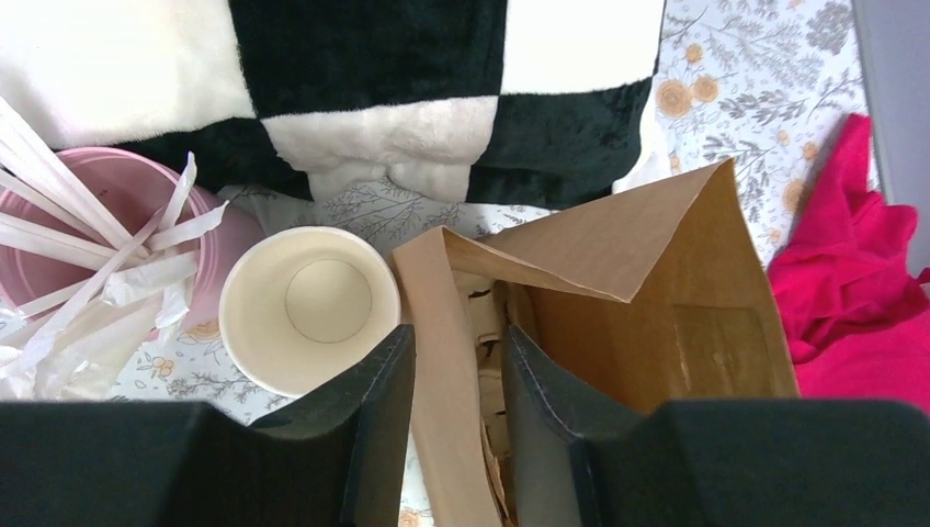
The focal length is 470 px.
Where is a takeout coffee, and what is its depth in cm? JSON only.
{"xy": [312, 299], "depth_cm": 33.0}
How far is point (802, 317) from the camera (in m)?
0.495
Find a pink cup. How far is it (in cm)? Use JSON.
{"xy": [127, 180], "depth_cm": 26.8}
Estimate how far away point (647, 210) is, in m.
0.171
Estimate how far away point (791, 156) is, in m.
0.513
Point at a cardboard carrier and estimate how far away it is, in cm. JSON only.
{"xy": [627, 280], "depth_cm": 13.9}
